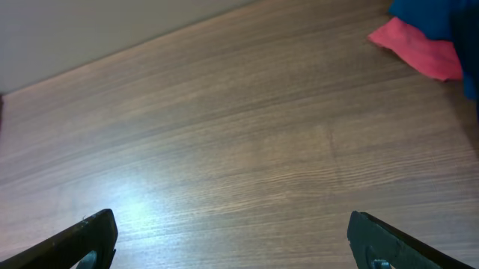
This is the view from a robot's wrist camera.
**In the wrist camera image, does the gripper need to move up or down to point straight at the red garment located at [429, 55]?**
up

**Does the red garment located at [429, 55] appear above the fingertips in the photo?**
yes

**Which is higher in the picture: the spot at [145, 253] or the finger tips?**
the finger tips

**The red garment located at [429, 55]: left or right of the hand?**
right

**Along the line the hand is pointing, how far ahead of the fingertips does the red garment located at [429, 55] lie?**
28.7 centimeters

